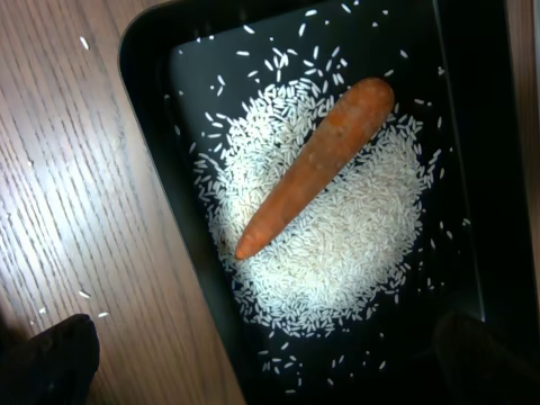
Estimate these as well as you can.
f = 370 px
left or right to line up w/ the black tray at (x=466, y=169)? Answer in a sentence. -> It's right for the black tray at (x=466, y=169).
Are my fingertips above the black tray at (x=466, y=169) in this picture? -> No.
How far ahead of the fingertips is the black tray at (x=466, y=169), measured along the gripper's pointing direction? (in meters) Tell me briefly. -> Around 0.150 meters to go.
